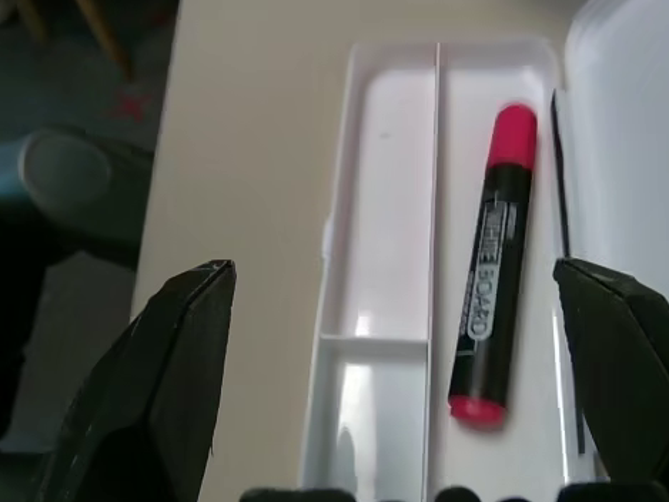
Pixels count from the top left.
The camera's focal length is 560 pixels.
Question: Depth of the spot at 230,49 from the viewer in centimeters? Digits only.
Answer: 27.8

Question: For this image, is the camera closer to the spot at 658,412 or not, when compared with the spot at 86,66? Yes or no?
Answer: Yes

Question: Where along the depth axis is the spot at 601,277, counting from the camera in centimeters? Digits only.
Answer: 10.3

